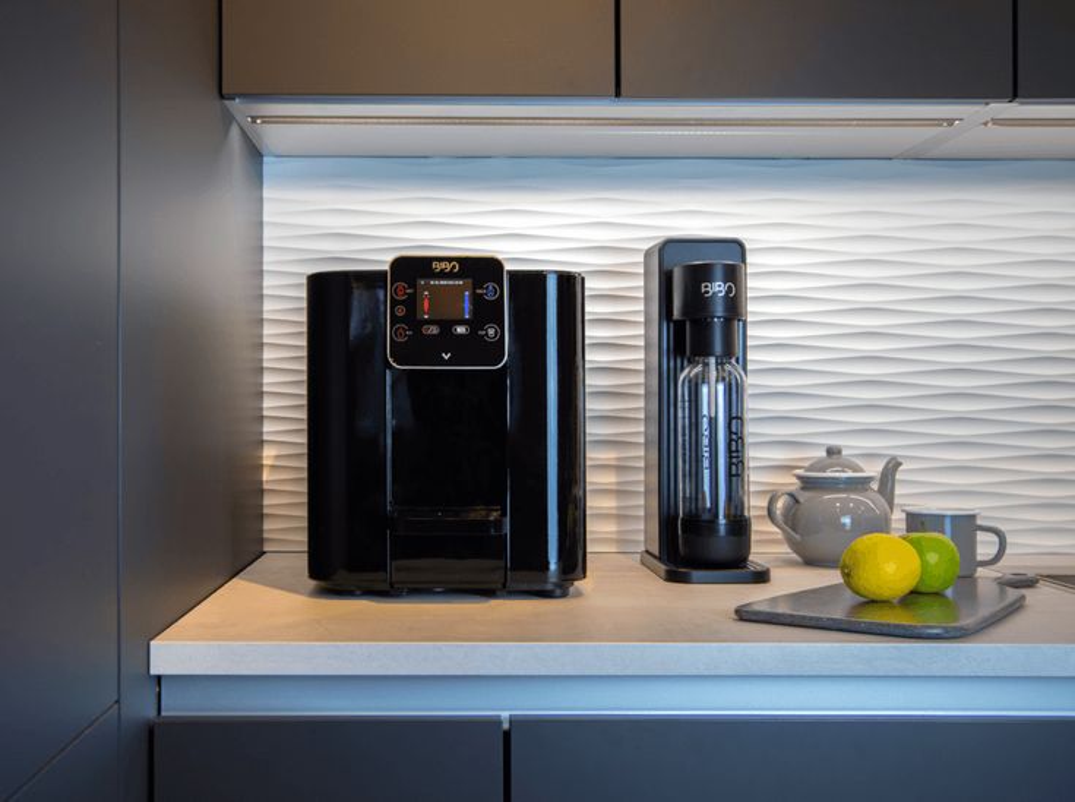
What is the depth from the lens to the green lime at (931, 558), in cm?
118.9
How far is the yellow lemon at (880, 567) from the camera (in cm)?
113.1
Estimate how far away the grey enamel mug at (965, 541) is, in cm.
135.5
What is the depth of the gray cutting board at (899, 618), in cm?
108.0
